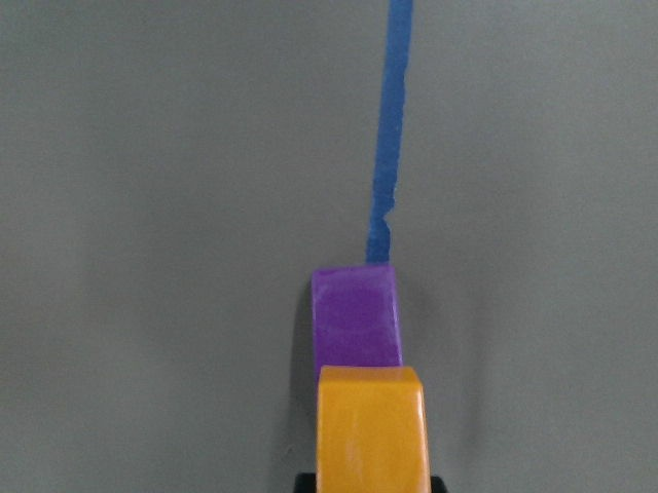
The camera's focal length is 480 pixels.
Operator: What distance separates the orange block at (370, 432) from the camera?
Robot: The orange block at (370, 432) sits about 13.7 cm away.
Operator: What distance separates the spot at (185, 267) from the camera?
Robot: The spot at (185, 267) sits about 20.4 cm away.
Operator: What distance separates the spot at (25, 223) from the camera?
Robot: The spot at (25, 223) sits about 20.9 cm away.
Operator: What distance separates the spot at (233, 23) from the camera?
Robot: The spot at (233, 23) sits about 20.0 cm away.
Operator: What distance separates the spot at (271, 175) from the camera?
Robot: The spot at (271, 175) sits about 20.0 cm away.
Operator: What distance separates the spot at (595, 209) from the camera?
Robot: The spot at (595, 209) sits about 19.0 cm away.
